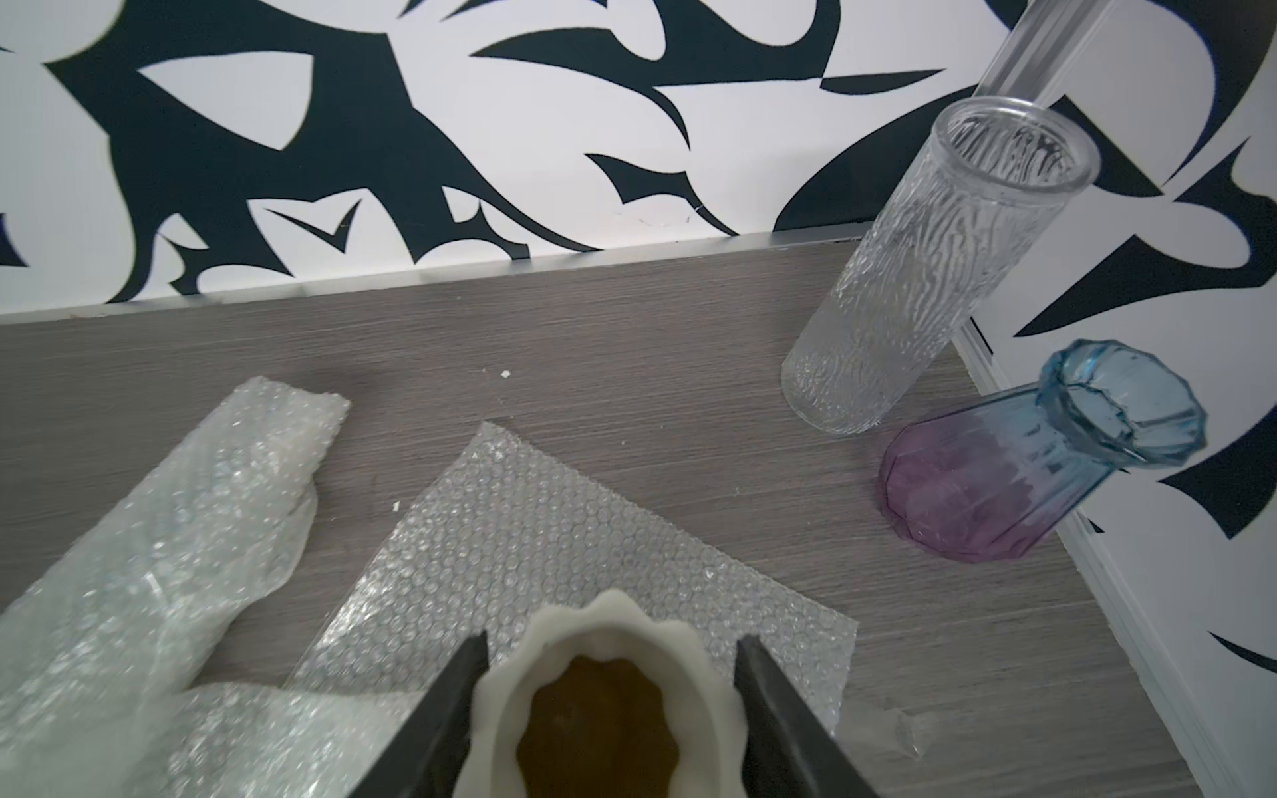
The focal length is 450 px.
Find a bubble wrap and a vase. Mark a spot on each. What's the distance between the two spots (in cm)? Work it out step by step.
Bubble wrap: pixel (113, 630), depth ≈ 22.8 cm
Vase: pixel (1004, 161), depth ≈ 21.4 cm
Gap in the image plane ≈ 49.2 cm
Depth gap = 22.8 - 21.4 = 1.4 cm
Distance = √(gap in the image plane² + depth gap²) = √(49.2² + 1.4²) = 49.2 cm
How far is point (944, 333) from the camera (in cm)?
26.0
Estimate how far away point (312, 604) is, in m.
0.299
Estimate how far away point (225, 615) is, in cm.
25.2
